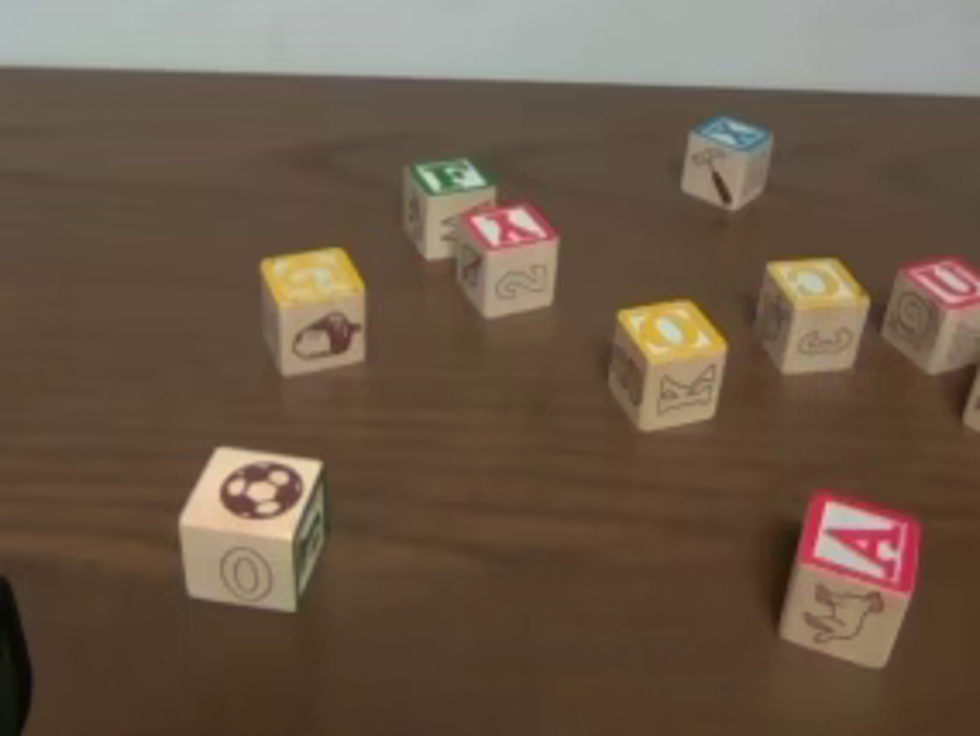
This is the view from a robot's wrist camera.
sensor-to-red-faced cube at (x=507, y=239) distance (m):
0.418
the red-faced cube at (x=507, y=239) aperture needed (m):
0.039
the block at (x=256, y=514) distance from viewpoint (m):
0.287
